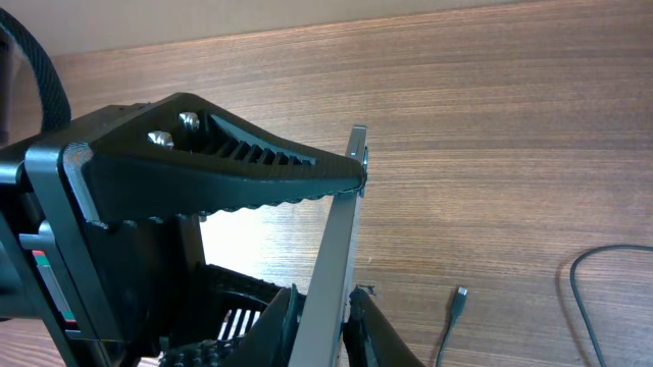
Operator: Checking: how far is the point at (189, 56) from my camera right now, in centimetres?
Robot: 59.1 cm.
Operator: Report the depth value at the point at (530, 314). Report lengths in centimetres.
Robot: 34.9 cm.
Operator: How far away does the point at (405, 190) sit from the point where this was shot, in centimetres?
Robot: 42.3 cm.
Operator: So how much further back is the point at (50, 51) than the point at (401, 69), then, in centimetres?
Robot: 18.1 cm.
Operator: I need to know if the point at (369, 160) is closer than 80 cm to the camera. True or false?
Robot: True.
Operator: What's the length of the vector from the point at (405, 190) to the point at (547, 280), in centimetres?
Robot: 18.2 cm.
